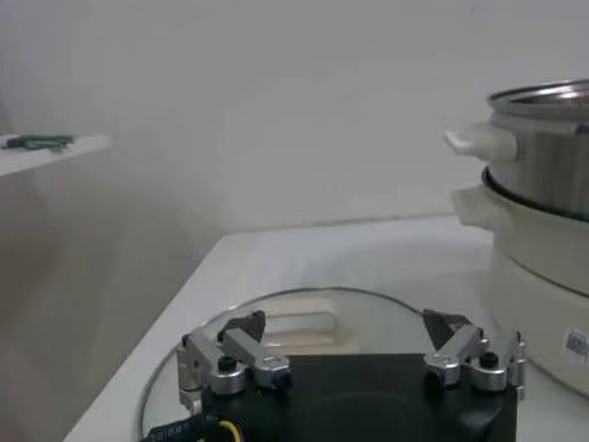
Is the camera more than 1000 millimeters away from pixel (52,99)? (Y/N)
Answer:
N.
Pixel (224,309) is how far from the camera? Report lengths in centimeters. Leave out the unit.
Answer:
49.5
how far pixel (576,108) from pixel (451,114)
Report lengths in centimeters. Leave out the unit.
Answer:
42.3
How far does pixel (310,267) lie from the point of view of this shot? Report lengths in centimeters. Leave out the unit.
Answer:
57.0
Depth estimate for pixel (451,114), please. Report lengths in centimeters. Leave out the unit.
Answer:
63.0
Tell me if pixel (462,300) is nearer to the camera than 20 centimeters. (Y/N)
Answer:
N.
